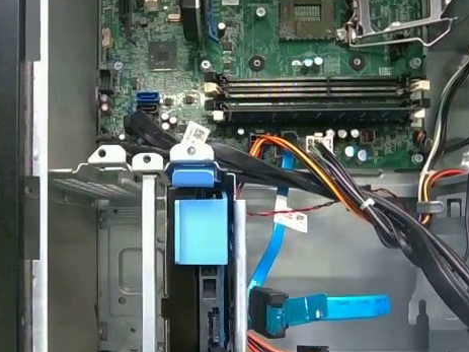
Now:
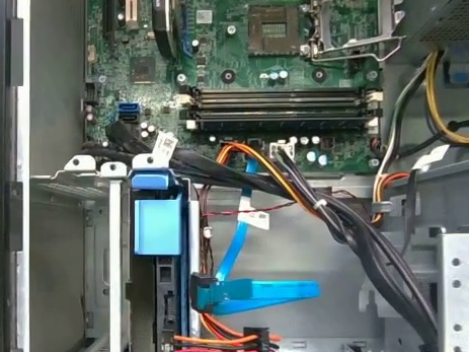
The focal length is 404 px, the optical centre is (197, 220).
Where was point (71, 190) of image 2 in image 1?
[88, 187]
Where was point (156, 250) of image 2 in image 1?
[200, 258]
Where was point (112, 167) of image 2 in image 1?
[146, 159]
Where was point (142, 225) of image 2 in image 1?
[183, 229]
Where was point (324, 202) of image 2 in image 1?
[372, 202]
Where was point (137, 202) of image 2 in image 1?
[177, 202]
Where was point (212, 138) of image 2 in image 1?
[240, 131]
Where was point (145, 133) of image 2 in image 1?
[166, 125]
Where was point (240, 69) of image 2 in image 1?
[270, 55]
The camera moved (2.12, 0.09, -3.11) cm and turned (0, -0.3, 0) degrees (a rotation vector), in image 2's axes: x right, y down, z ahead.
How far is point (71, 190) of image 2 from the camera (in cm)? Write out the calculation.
In image 1: (88, 187)
Lens distortion: small
Corrected for the turn = (88, 187) rotated by (0, 0.3, 0) degrees = (90, 187)
Shift in x = 90 - 71 = 19 px
Pixels from centre = 90 - 197 = -107 px
Depth = (focal length * move right - pixels from centre * move ahead) / shift = (404 * 2.12 - (-107) * (-3.11)) / 19 = (856.48 - 332.77) / 19 = 523.71 / 19 = 27.6 cm
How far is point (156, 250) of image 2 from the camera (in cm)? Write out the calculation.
In image 1: (200, 258)
Lens distortion: small
Corrected for the turn = (200, 258) rotated by (0, 0.3, 0) degrees = (202, 258)
Shift in x = 202 - 156 = 46 px
Pixels from centre = 202 - 197 = 5 px
Depth = (focal length * move right - pixels from centre * move ahead) / shift = (404 * 2.12 - 5 * (-3.11)) / 46 = (856.48 - (-15.55)) / 46 = 872.03 / 46 = 19.0 cm
